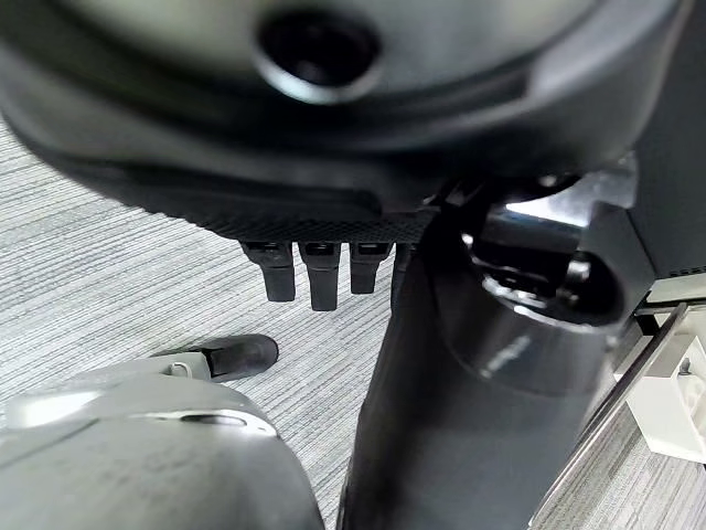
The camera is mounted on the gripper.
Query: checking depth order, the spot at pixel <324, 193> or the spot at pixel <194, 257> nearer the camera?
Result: spot at pixel <324, 193>
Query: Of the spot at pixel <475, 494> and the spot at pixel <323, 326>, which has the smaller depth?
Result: spot at pixel <475, 494>
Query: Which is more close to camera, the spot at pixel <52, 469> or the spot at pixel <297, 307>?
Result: spot at pixel <52, 469>
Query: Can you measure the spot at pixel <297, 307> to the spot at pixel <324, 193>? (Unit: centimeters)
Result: 61.0
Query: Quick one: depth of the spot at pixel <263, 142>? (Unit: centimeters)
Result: 5.3
